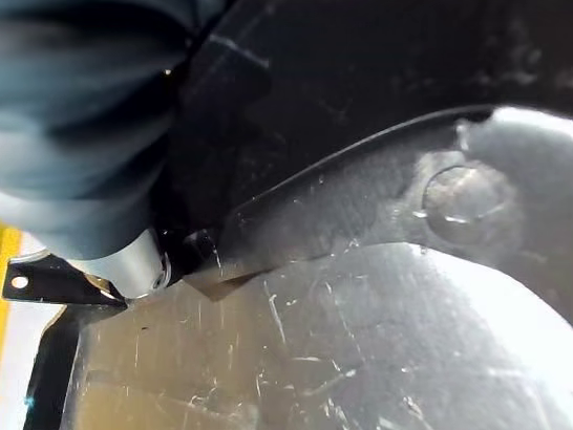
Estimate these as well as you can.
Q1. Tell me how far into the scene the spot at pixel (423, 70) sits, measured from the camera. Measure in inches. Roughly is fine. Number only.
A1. 4

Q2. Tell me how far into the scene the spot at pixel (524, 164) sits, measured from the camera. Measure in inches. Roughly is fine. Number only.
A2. 3

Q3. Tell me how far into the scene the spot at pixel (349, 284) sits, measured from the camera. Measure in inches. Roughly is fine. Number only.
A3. 4

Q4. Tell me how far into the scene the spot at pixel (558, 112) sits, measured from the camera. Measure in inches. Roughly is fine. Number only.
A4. 3

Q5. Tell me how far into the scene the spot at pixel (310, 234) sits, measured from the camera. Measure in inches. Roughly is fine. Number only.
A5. 4

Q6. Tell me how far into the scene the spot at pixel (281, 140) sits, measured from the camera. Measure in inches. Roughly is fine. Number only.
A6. 4

